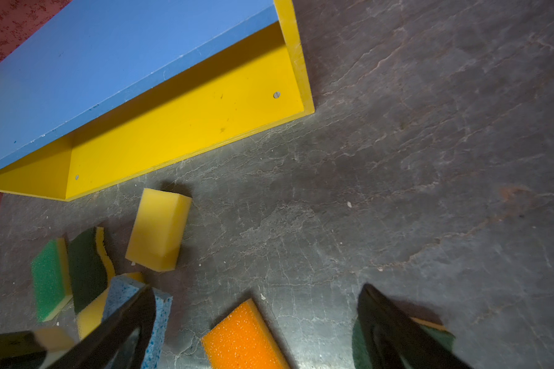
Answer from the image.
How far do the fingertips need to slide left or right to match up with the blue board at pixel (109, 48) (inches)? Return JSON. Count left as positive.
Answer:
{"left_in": 6.0}
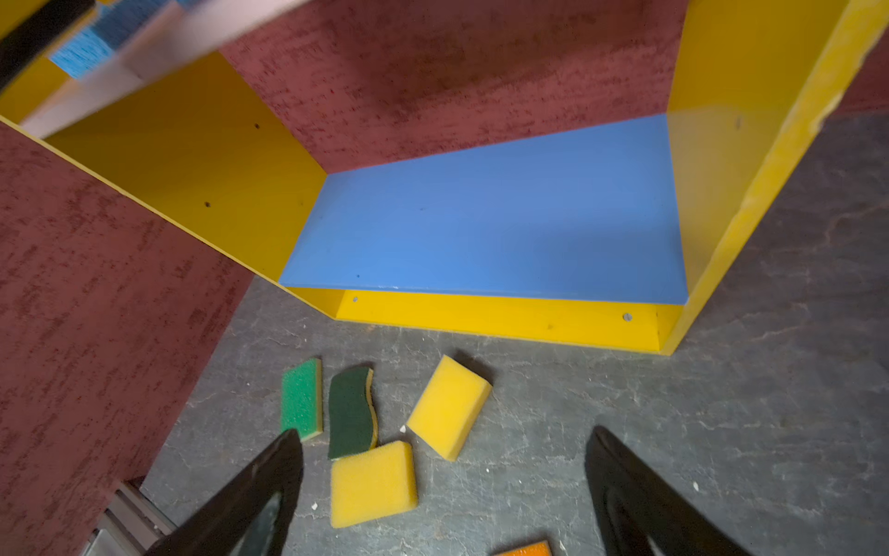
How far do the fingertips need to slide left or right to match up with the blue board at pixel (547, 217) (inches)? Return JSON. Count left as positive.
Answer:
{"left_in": -4.4}
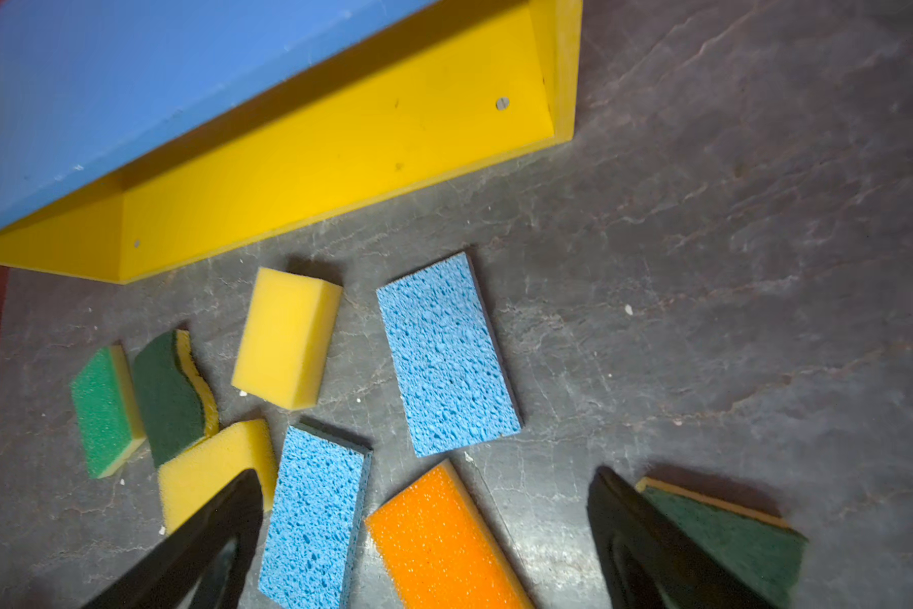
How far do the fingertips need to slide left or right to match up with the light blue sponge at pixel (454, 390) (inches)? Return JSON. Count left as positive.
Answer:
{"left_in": -0.9}
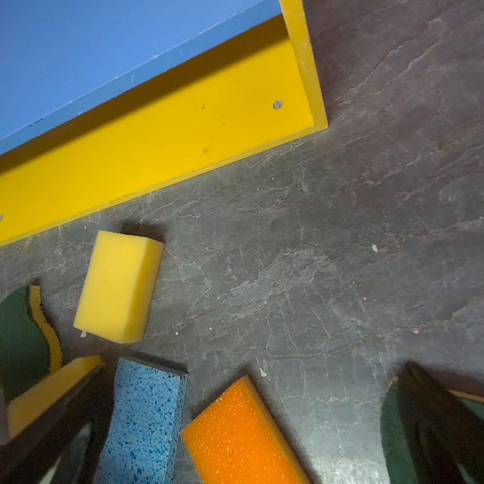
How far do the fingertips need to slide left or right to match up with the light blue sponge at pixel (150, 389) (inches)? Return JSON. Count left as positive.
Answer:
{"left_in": 3.8}
